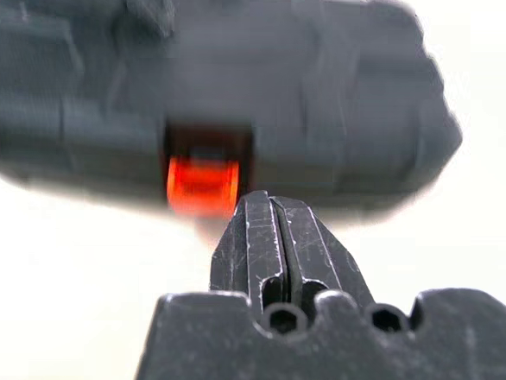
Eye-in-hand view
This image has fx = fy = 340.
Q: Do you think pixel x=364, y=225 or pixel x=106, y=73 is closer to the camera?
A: pixel x=106, y=73
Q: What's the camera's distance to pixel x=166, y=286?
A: 15.9 cm
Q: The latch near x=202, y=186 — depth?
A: 15.0 cm
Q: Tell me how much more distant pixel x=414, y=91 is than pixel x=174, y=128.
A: 2.6 cm
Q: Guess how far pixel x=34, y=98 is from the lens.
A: 14.1 cm
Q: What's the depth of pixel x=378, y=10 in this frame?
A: 21.1 cm
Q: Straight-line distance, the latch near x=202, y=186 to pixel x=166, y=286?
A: 5.1 cm
